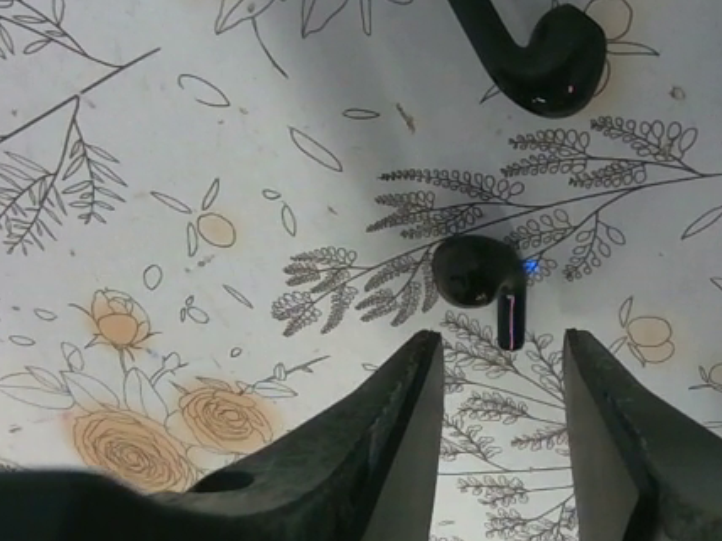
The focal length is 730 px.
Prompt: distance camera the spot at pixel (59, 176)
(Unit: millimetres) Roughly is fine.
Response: 180 millimetres.

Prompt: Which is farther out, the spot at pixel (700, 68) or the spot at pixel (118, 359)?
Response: The spot at pixel (118, 359).

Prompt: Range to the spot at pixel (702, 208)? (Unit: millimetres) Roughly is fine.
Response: 130 millimetres.

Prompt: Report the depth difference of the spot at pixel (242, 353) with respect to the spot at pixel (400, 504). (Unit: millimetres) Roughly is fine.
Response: 102 millimetres.

